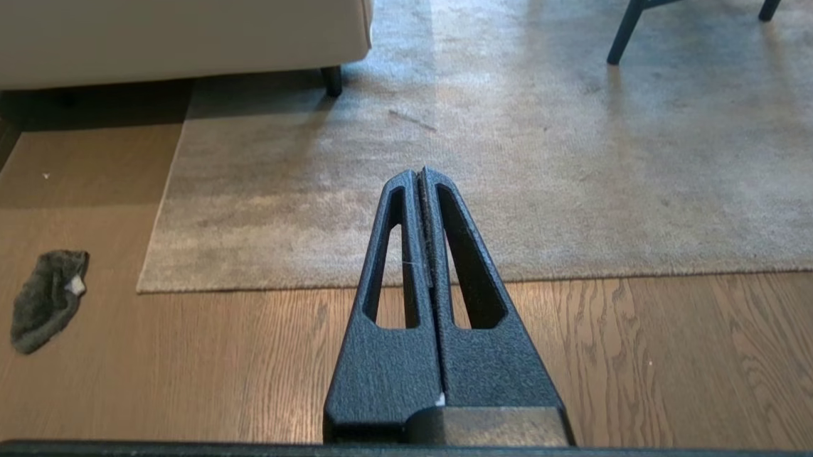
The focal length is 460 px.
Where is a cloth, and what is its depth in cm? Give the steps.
Location: (48, 299)
Edges: (21, 285), (75, 314)
Size in the image = sqrt((75 - 21)^2 + (314 - 285)^2) = 61 px
True size: about 10.8 cm
Distance = focal length * true size / size in the image = 460 * 10.8 / 61 = 81.4 cm
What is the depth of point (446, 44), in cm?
107.6
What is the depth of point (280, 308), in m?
0.785
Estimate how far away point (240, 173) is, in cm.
93.1
